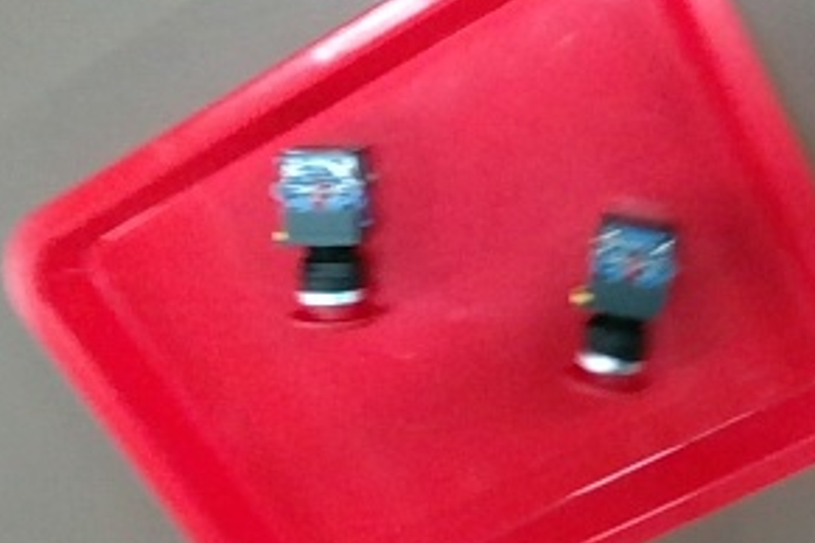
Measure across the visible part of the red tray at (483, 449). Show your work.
Real size ≈ 33.1 cm
Edge pixels: (125, 449), (793, 132)
Size in pixels = √((793 − 125)² + (449 − 132)²) = 739 px
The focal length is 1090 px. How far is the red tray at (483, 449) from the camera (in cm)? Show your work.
Distance = focal length × real size ÷ size in pixels = 1090 × 33.1 ÷ 739 = 48.8 cm
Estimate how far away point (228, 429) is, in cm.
52.8
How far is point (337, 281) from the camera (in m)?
0.468
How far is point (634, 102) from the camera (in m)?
0.466
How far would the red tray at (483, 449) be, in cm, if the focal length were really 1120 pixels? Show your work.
Distance = focal length × real size ÷ size in pixels = 1120 × 33.1 ÷ 739 = 50.2 cm
